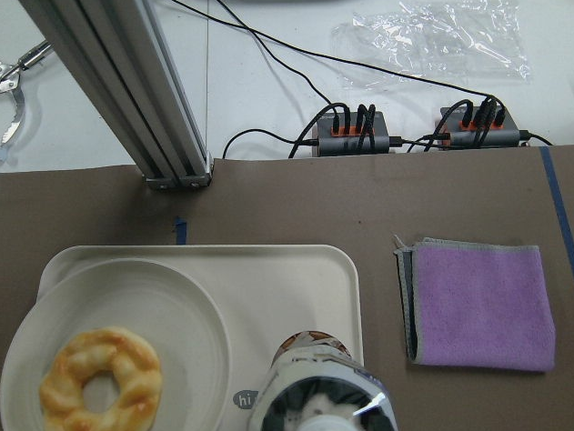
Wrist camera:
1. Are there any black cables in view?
Yes, there are.
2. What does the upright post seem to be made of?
It seems to be made of metal.
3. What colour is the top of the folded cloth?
The top of the cloth is purple.
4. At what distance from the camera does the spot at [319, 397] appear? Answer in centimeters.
18.9
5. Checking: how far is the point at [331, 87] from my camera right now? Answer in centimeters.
63.0
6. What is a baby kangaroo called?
A joey
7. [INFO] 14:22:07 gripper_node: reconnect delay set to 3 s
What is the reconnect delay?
The reconnect delay is 3 s.
